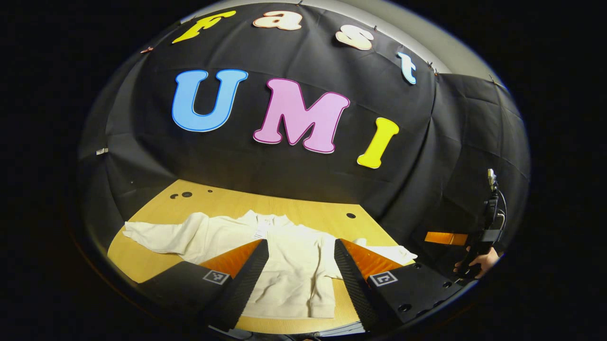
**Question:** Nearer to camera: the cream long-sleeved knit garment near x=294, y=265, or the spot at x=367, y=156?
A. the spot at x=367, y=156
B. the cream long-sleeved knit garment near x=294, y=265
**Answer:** B. the cream long-sleeved knit garment near x=294, y=265

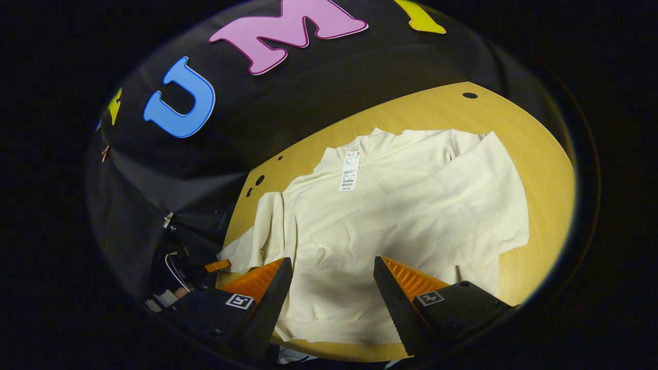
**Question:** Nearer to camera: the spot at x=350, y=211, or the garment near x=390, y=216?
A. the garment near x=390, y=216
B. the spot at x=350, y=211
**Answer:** A. the garment near x=390, y=216

